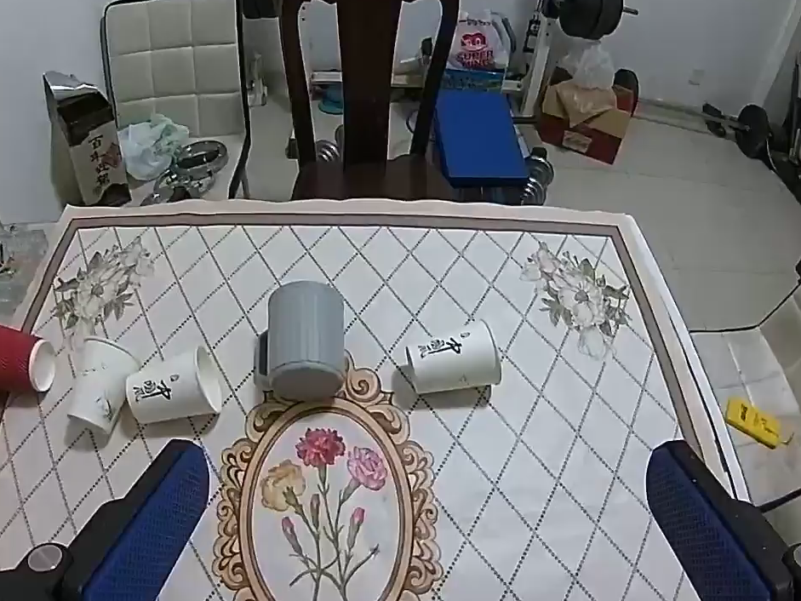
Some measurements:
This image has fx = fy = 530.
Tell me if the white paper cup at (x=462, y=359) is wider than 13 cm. nope
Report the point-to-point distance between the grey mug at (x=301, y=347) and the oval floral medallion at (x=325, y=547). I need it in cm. 19.1 cm
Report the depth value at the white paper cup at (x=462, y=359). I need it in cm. 52.4 cm
